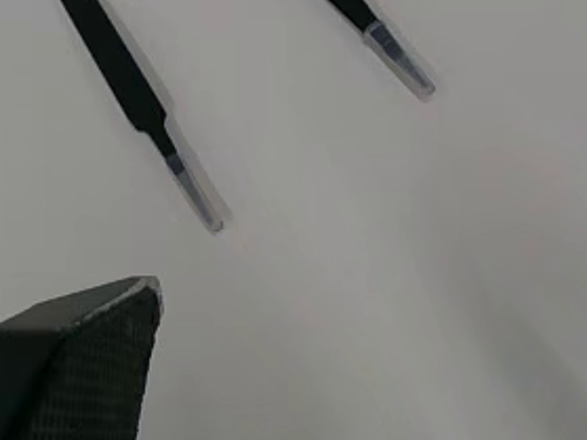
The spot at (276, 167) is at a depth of 19.6 centimetres.
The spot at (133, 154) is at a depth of 20.8 centimetres.
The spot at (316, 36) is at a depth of 21.0 centimetres.
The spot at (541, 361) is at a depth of 15.9 centimetres.
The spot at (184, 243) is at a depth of 19.2 centimetres.
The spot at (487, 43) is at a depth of 19.6 centimetres.
